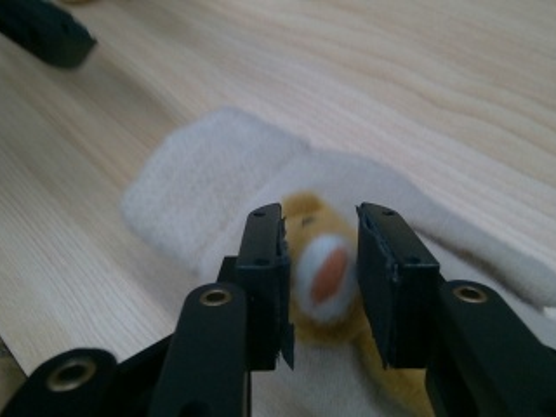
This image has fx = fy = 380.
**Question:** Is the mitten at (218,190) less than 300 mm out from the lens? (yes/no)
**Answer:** Yes

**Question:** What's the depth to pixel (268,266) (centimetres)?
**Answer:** I'd estimate 7.5 cm.

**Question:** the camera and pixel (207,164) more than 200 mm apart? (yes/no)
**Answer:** No

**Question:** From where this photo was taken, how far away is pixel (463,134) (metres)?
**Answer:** That's 0.189 m.

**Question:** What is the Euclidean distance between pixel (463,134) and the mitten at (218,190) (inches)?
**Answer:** Around 5.1 in, point to point.

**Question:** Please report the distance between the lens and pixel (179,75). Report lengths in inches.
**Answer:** It's roughly 9.1 in from the lens.

